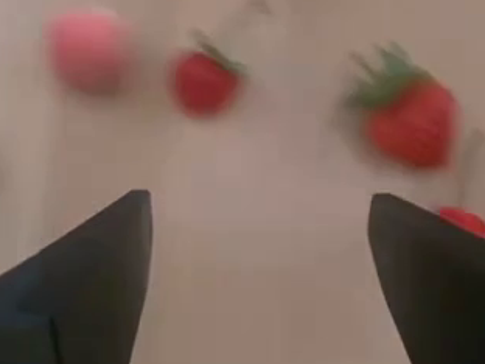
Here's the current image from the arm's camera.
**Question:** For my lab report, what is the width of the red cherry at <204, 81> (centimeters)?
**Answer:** 2.5 cm

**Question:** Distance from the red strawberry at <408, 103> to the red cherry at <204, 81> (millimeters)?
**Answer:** 73 mm

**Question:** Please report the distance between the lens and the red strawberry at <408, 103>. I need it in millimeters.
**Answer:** 178 mm

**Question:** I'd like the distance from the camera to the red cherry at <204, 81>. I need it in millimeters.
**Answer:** 187 mm

